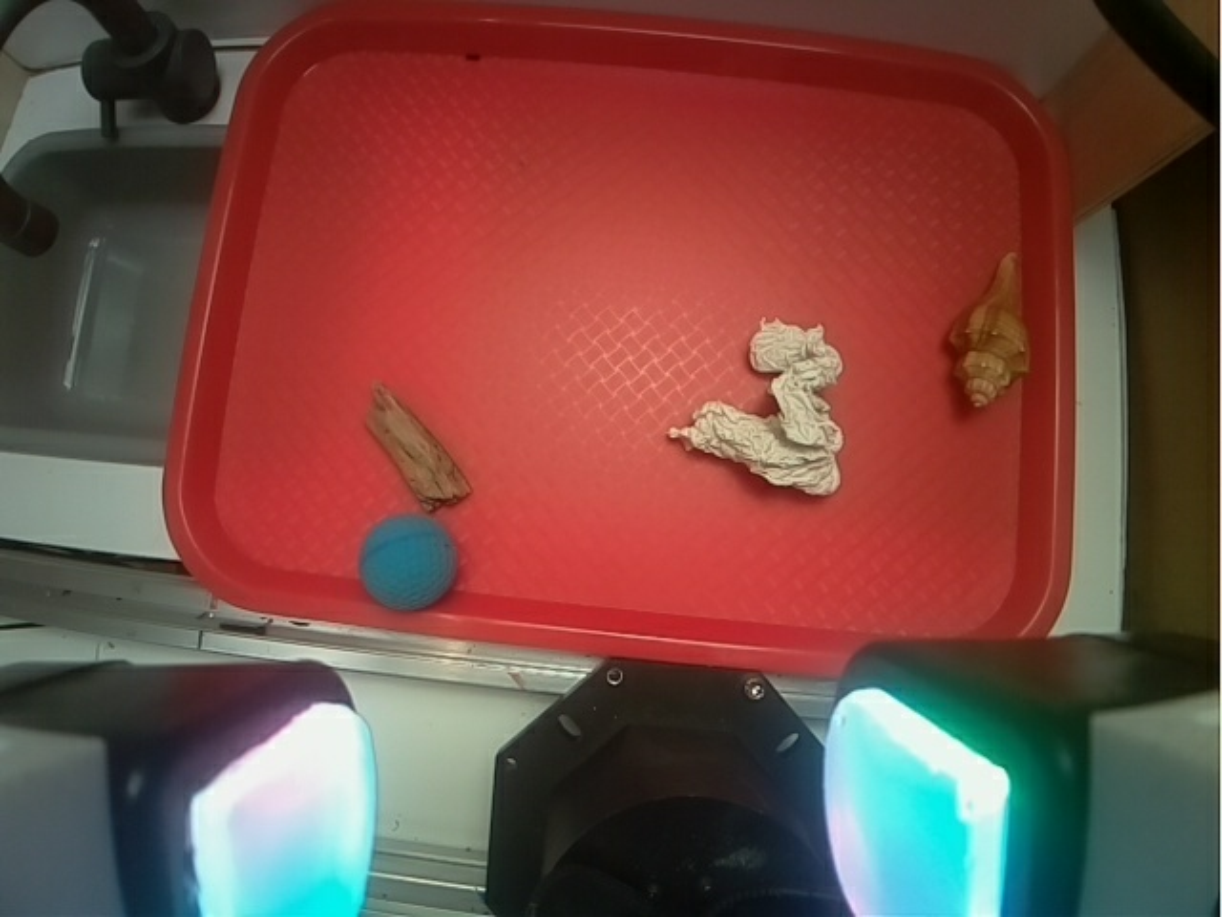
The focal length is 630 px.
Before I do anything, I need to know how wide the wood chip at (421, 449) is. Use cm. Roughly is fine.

2 cm

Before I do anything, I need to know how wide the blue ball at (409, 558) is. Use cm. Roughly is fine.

4 cm

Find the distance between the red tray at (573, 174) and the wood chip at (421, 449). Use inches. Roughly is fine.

6 in

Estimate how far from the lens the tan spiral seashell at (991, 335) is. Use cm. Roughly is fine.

26 cm

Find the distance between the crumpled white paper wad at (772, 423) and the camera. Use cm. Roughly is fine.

27 cm

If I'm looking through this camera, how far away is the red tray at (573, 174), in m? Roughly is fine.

0.30 m

